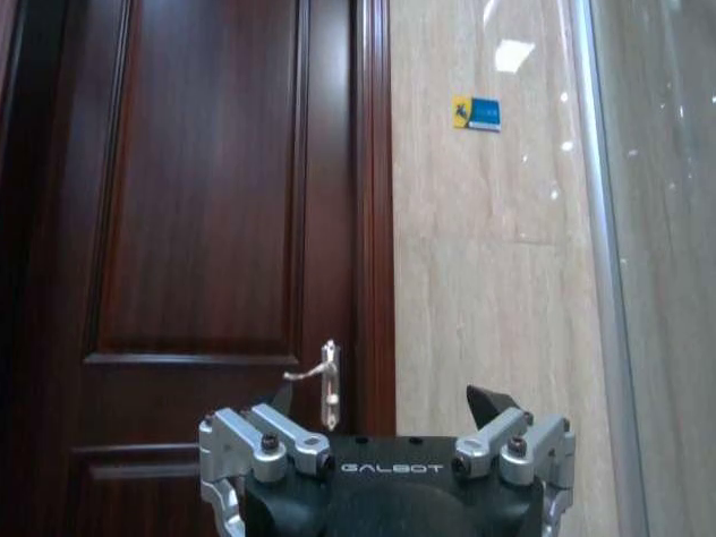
Prompt: In terms of depth, which comes first from the camera: the spot at pixel (348, 25) or the spot at pixel (47, 377)?
Response: The closer one is the spot at pixel (47, 377).

Prompt: In terms of depth, which comes first from the camera: the spot at pixel (689, 440) or the spot at pixel (658, 86)?
Response: The closer one is the spot at pixel (689, 440).

Prompt: Give me the depth of the spot at pixel (367, 51).
Response: 33.9 in or so.

Prompt: Estimate how far from the lens the spot at pixel (478, 31) is.
Response: 36.5 in from the camera.

Prompt: How far back from the lens is the spot at pixel (37, 68)?
Response: Maybe 32.4 in.

